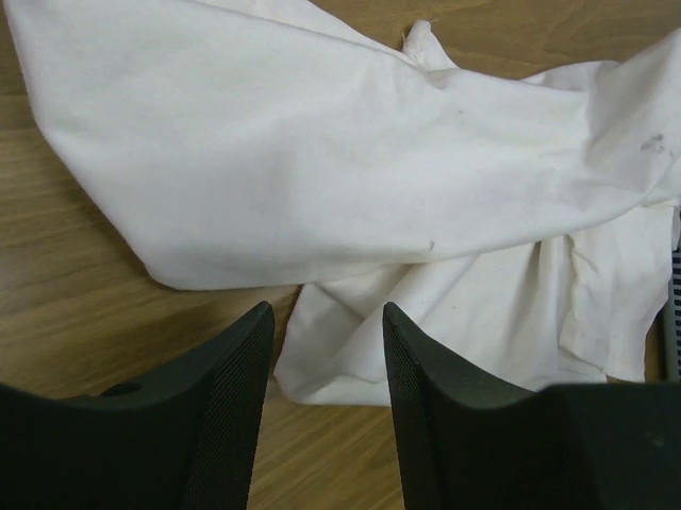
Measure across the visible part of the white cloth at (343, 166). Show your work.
Physical size: about 17.4 cm
Edges: (343, 23), (343, 402)
Size in pixels = 402 - 23 = 379 px
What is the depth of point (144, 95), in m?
0.128
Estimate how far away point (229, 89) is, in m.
0.143
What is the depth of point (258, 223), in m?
0.152
